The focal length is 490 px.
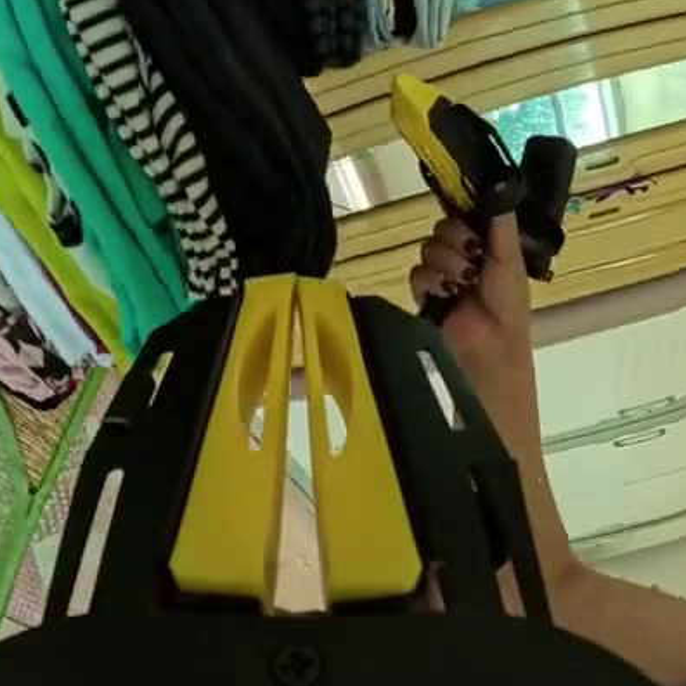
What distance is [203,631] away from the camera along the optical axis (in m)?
0.051

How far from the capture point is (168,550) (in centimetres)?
6.5

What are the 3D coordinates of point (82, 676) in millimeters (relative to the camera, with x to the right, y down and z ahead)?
(-29, 40, 45)

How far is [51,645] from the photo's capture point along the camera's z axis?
0.153 ft

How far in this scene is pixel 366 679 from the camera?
1.92 inches

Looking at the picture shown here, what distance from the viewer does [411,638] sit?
5.3cm

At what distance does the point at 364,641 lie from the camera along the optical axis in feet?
0.171

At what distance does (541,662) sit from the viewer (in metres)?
0.051

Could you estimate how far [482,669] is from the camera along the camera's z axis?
0.050 m

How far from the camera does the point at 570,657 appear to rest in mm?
51
